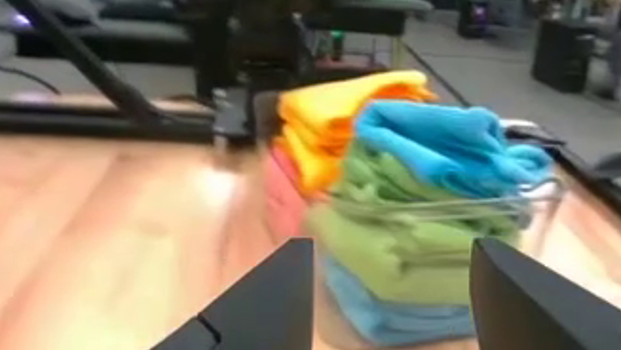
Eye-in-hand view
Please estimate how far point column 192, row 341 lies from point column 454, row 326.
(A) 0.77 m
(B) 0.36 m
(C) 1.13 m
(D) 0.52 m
B

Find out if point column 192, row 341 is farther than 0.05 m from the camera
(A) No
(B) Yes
B

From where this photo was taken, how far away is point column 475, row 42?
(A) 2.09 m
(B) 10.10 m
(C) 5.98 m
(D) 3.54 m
C

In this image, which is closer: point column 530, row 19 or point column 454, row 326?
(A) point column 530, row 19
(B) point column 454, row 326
B

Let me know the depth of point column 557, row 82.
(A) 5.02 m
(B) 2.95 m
A

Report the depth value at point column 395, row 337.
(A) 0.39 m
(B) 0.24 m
A

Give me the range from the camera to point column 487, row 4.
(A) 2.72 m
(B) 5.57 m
B

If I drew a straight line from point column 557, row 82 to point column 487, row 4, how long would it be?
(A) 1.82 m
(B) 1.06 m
B

